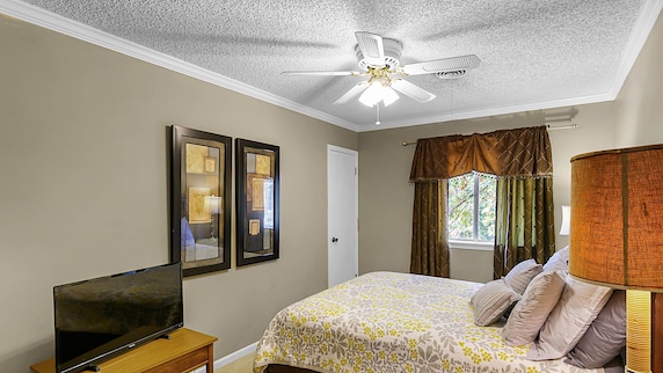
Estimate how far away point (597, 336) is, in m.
1.68
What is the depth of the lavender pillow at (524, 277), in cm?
258.6
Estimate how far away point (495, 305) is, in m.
2.19
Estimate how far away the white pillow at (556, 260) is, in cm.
243.8
